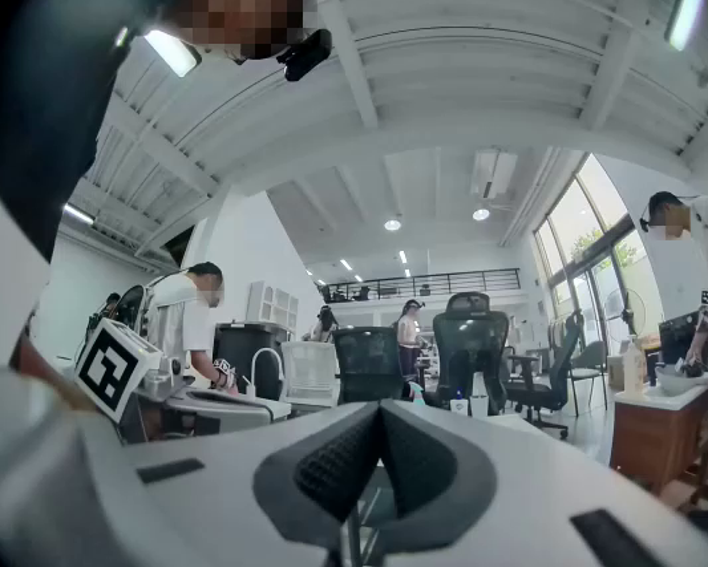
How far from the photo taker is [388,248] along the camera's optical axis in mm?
6479

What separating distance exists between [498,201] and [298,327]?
6323 millimetres

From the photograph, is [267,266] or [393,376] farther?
[267,266]

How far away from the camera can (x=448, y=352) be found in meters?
1.09

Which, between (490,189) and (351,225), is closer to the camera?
(490,189)

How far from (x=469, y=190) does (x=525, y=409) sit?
17.957 feet

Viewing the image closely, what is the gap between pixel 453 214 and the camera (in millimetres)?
5805

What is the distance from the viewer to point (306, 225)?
6.42 metres

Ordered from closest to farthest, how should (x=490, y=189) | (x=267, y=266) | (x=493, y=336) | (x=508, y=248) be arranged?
(x=493, y=336) → (x=267, y=266) → (x=490, y=189) → (x=508, y=248)

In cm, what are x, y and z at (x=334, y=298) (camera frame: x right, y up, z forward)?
(-70.2, -50.6, 703.3)

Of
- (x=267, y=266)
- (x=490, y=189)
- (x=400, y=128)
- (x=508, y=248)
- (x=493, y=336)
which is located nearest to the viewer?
(x=493, y=336)

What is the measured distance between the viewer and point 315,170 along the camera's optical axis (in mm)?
1721

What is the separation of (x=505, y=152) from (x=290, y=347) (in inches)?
218.96

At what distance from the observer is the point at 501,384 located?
978 mm

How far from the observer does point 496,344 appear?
1051 mm

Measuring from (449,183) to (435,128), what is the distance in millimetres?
4304

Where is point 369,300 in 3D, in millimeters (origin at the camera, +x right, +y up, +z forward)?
(525, -570, 6608)

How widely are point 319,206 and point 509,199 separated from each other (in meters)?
5.53

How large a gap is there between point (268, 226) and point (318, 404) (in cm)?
318.1

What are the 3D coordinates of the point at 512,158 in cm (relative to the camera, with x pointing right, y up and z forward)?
(355.1, 304.4, 346.9)

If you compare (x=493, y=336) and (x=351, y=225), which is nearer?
(x=493, y=336)

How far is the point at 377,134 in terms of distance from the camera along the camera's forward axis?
1.36 m

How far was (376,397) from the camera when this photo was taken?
4.026 feet
